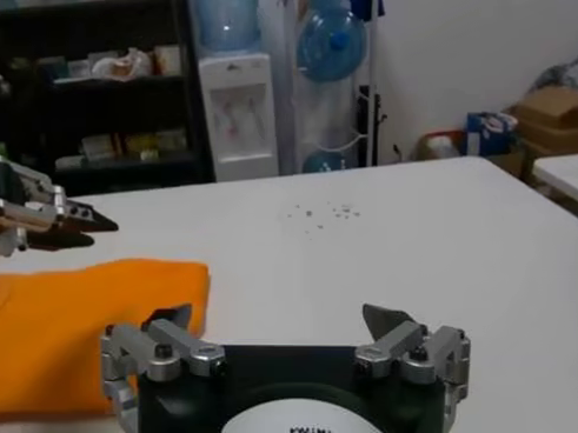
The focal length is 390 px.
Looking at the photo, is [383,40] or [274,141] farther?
[383,40]

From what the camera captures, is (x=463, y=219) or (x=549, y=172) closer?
(x=463, y=219)

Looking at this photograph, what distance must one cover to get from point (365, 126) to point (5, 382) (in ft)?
6.137

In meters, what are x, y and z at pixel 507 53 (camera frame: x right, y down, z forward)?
(1.116, -0.834, 2.053)

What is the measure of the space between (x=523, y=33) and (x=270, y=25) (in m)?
1.276

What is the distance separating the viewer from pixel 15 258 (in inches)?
20.30

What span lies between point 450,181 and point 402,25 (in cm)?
158.8

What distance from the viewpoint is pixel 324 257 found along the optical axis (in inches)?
18.86

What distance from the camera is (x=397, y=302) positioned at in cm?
40.2

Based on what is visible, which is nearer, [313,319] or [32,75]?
[313,319]

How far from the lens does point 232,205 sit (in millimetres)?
617

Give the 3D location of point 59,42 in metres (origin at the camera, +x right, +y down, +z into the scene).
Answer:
(-1.082, -0.818, 1.729)

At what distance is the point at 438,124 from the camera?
2191mm

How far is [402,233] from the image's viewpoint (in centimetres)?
51.5

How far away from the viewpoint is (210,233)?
54.4 centimetres

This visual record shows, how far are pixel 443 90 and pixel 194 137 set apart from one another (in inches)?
52.40

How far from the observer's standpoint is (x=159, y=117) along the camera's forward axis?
6.222ft

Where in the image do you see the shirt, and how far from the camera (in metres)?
[57, 334], 0.376 metres
